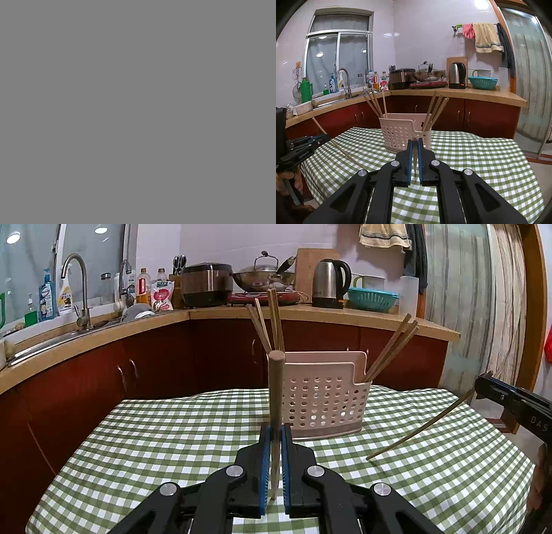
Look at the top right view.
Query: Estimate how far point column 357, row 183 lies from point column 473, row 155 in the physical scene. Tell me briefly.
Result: Roughly 382 mm.
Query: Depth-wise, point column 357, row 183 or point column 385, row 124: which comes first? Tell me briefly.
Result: The nearer one is point column 357, row 183.
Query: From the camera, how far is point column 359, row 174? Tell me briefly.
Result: Its depth is about 63 mm.
